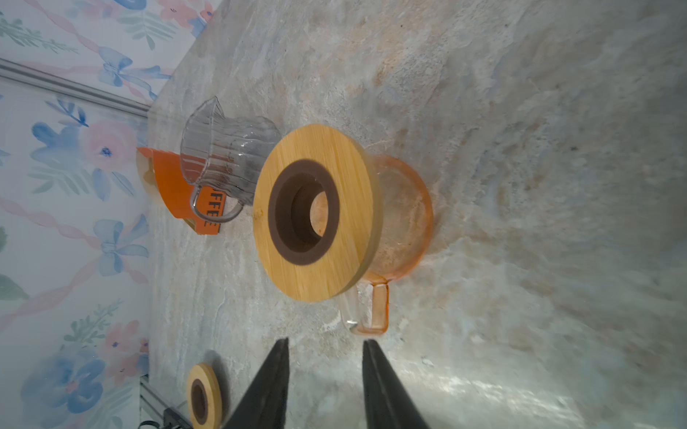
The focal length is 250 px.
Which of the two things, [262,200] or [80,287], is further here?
[80,287]

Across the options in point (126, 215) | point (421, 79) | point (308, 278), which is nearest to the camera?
point (308, 278)

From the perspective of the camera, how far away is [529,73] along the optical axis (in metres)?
0.170

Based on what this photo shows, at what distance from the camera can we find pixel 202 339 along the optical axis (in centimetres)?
42.5

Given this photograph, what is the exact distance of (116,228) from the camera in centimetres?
64.0

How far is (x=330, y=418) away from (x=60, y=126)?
894 millimetres

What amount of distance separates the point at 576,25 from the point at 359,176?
16.2 centimetres

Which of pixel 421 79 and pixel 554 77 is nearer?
pixel 554 77

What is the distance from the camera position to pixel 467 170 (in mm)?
189

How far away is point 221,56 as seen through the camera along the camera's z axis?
423 millimetres

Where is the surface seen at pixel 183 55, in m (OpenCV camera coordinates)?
(-0.391, -0.363, 0.568)

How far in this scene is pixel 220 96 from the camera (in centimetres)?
42.1

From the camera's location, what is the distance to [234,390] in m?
0.359

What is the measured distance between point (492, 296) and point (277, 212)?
157mm

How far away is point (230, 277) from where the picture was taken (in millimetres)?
379

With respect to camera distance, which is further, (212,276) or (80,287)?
(80,287)

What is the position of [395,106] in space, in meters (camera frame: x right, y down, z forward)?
(0.045, -0.091, 0.224)

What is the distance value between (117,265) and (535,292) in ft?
2.886

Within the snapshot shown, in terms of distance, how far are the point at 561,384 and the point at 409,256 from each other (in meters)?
0.110

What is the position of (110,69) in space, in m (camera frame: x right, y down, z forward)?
(-0.588, -0.343, 0.574)

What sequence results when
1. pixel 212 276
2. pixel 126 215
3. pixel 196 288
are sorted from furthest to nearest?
1. pixel 126 215
2. pixel 196 288
3. pixel 212 276

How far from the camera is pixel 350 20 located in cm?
25.7

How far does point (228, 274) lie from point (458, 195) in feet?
1.137
